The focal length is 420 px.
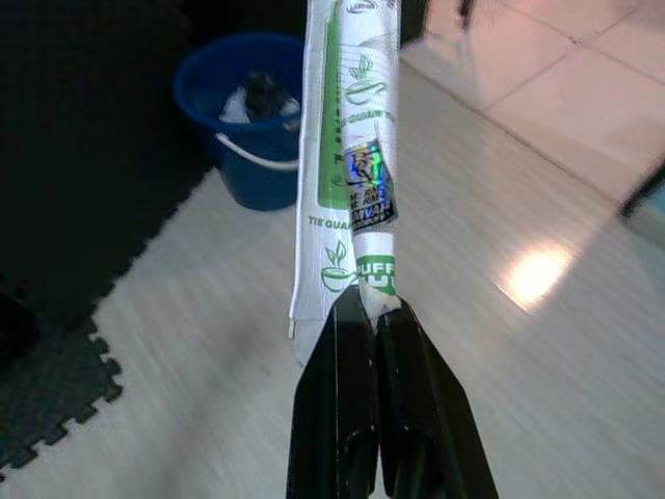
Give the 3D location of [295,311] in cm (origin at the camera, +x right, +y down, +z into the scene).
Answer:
(-1.2, 2.2, 14.2)

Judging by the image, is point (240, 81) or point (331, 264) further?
point (240, 81)

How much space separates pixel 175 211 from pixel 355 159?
3.006ft

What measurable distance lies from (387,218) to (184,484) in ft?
2.39

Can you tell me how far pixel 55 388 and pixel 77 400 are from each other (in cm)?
4.6

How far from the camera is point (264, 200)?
90.4cm

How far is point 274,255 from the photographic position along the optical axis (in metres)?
0.90

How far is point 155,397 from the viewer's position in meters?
0.74

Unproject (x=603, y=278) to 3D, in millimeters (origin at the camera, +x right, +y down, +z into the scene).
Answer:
(541, 62, 838)

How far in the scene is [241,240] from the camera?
91.6 cm

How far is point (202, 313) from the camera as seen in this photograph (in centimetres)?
82.9

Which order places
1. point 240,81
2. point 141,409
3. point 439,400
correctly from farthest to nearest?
1. point 240,81
2. point 141,409
3. point 439,400

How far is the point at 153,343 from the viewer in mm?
799

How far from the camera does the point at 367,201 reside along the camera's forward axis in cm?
10.3

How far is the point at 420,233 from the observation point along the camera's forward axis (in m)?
0.90

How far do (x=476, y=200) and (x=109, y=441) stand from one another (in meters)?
0.85

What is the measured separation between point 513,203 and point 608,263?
0.22 meters

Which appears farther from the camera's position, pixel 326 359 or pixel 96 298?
pixel 96 298

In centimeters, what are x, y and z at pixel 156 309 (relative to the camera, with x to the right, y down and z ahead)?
(-34.5, 12.3, 83.5)

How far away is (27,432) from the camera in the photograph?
0.70 m

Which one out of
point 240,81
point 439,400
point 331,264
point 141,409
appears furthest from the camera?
point 240,81

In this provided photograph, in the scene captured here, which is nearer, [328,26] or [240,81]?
[328,26]

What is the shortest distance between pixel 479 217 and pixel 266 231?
0.47m
